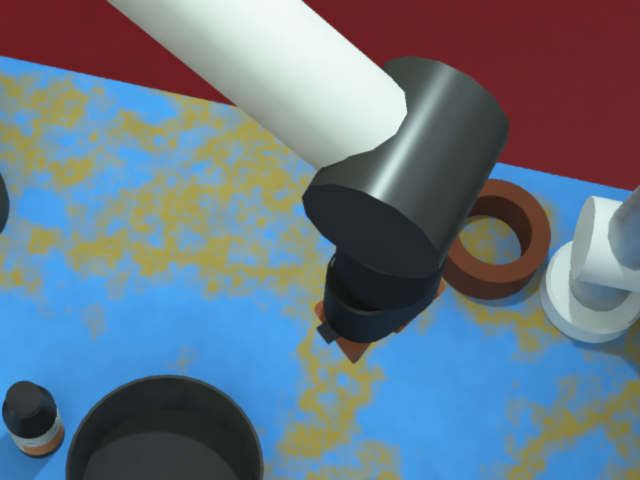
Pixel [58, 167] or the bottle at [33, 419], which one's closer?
the bottle at [33, 419]
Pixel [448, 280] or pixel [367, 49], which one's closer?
pixel [448, 280]
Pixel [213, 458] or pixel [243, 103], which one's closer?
pixel [243, 103]
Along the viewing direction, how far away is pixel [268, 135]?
approximately 4.3ft
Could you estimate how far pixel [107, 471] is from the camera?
approximately 3.8ft
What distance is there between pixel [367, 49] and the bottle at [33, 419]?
approximately 5.0ft
